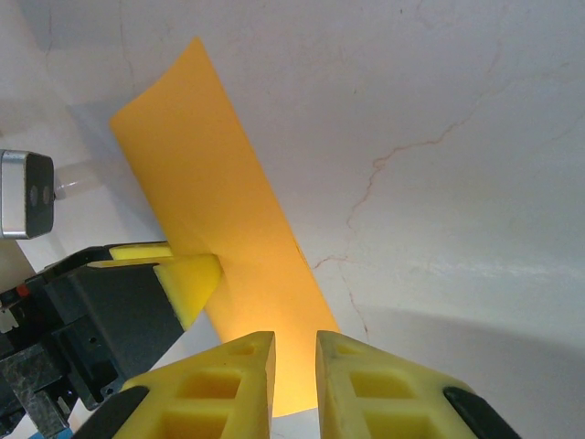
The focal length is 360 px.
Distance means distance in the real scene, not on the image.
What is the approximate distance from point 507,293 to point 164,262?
0.476 ft

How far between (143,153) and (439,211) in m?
0.198

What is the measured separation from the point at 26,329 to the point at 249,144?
0.436 feet

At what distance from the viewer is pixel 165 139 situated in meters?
0.211

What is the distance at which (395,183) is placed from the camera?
0.116 m

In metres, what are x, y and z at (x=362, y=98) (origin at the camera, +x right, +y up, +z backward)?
(0.022, 0.038, -0.112)

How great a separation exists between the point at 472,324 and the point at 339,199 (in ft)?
0.203

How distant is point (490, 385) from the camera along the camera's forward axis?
123mm

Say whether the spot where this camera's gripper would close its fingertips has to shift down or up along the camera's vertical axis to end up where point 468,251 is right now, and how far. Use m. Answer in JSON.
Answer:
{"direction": "up", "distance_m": 0.024}

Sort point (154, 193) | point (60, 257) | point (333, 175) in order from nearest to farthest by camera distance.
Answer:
1. point (333, 175)
2. point (154, 193)
3. point (60, 257)

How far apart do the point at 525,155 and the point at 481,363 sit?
2.90 inches

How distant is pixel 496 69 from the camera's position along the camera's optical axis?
8.4cm

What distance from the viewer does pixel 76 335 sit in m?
0.163

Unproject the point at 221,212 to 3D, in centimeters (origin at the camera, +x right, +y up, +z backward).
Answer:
(-3.8, 0.4, -19.9)

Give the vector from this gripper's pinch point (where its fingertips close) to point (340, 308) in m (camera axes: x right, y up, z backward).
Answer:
(0.021, -0.007, -0.069)

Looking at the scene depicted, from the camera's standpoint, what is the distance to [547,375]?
10.7 centimetres

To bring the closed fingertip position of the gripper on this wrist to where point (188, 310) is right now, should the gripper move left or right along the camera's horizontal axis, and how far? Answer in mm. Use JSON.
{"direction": "left", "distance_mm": 51}

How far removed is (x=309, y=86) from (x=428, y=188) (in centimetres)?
5.3

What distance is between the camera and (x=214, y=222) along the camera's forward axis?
0.208 metres

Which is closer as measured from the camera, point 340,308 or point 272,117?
point 272,117

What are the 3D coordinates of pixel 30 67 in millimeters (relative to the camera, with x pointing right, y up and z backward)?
(-247, 144, -337)

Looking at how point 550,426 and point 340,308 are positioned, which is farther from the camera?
point 340,308

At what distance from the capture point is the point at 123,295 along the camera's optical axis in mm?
164

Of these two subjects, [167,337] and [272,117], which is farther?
[167,337]

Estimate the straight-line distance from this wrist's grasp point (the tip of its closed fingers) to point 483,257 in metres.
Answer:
0.061

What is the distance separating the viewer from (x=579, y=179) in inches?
3.22

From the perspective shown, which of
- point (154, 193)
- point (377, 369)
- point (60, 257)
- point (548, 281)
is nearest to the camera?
point (377, 369)
